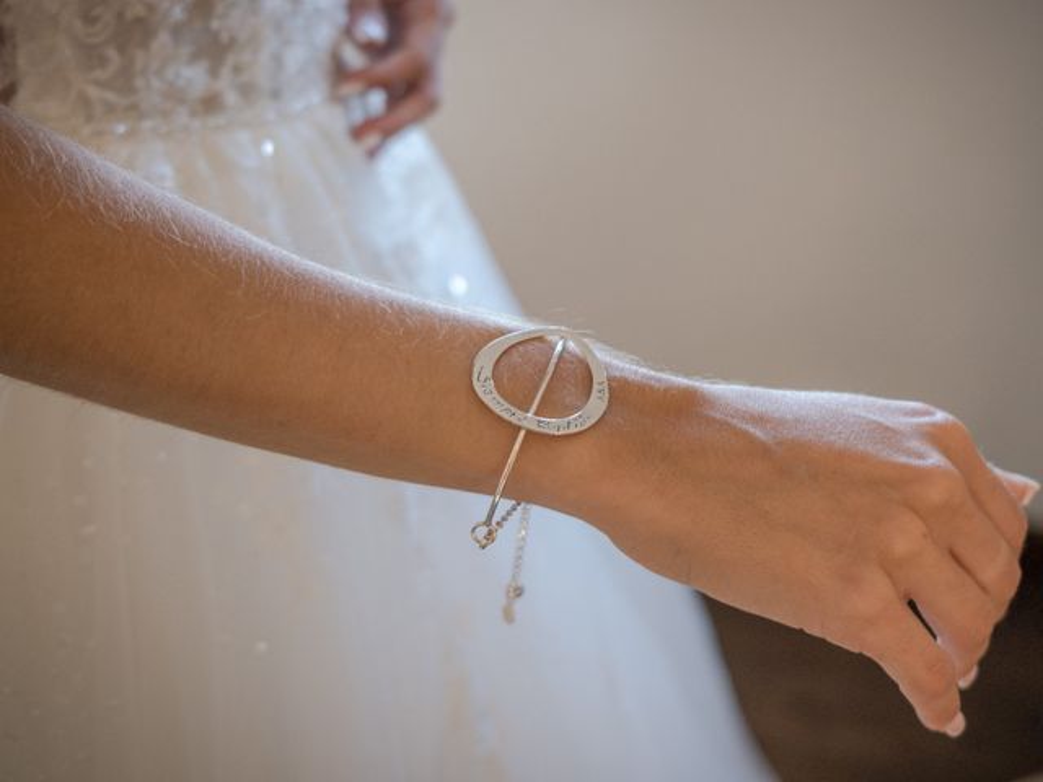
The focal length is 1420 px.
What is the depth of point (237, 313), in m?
0.40
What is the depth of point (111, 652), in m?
0.51
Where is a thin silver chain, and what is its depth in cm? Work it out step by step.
Pixel: (517, 562)
Endpoints: (509, 623), (523, 502)
Size in the image = √((523 - 509)² + (623 - 502)²) = 122 px
Physical size ≈ 4.1 cm
Distance = focal length · physical size / size in the image = 1420 · 4.1 / 122 = 47.7 cm
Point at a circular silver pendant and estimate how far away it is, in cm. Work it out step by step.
Pixel: (528, 417)
Endpoints: (473, 367), (607, 403)
Size in the image = √((607 - 473)² + (403 - 367)²) = 139 px
Physical size ≈ 4.2 cm
Distance = focal length · physical size / size in the image = 1420 · 4.2 / 139 = 42.9 cm
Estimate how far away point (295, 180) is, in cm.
62.6
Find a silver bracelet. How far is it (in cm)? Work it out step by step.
Pixel: (530, 424)
Endpoints: (504, 619), (550, 326)
Size in the image = √((550 - 504)² + (619 - 326)²) = 297 px
Physical size ≈ 9.0 cm
Distance = focal length · physical size / size in the image = 1420 · 9.0 / 297 = 43.0 cm
